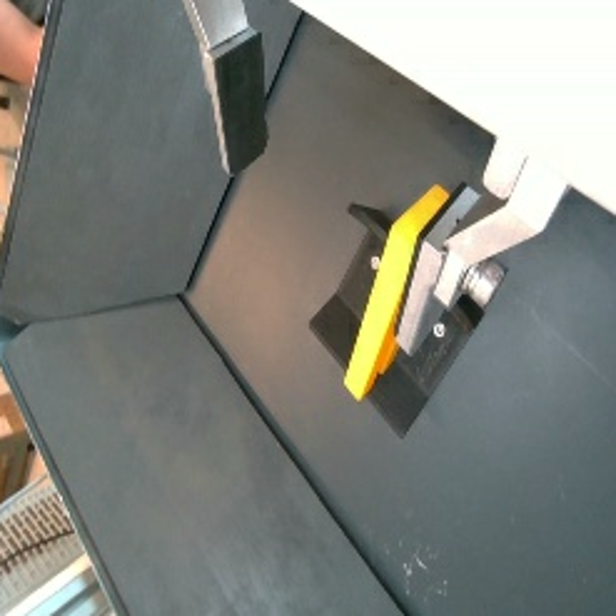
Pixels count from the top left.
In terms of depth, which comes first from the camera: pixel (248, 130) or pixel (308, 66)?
pixel (248, 130)
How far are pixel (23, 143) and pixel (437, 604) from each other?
approximately 56.4 centimetres
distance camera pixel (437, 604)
approximately 38.3 centimetres
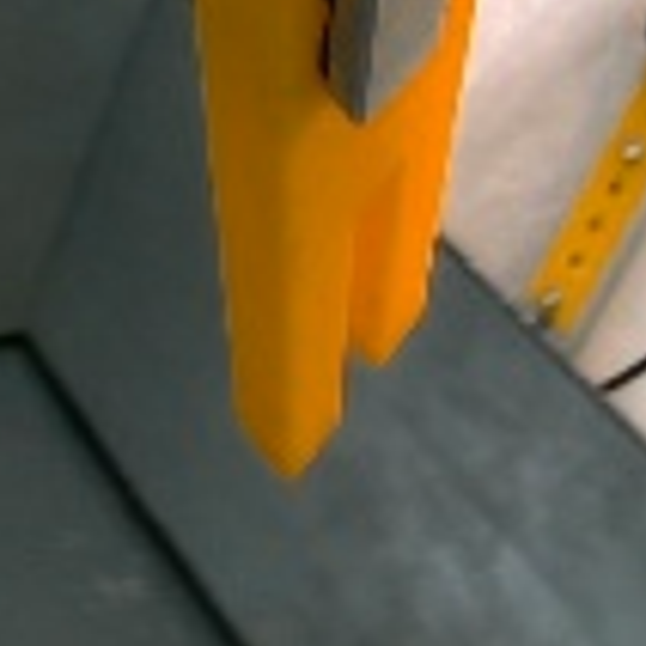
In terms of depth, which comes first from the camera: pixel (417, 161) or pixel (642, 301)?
pixel (417, 161)
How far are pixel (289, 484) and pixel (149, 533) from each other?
approximately 7.4 centimetres
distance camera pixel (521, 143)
approximately 62.3 centimetres
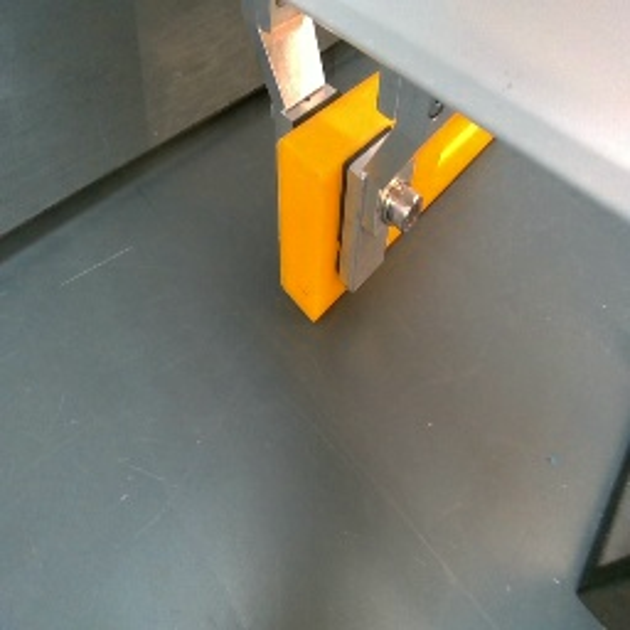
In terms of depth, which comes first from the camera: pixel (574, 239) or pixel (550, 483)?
pixel (550, 483)
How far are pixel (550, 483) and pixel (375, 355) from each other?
approximately 6.6 centimetres
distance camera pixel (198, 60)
approximately 19.1 centimetres
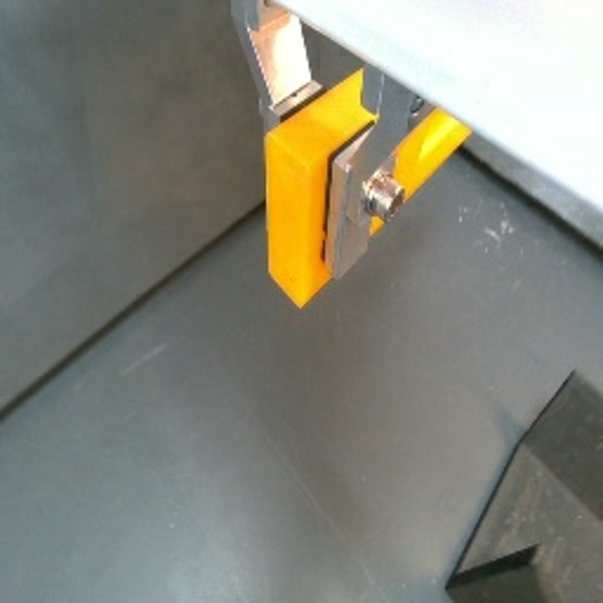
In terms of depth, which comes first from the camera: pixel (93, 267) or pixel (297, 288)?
pixel (297, 288)
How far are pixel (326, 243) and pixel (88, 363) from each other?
approximately 17.0 centimetres
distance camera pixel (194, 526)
approximately 18.8 centimetres
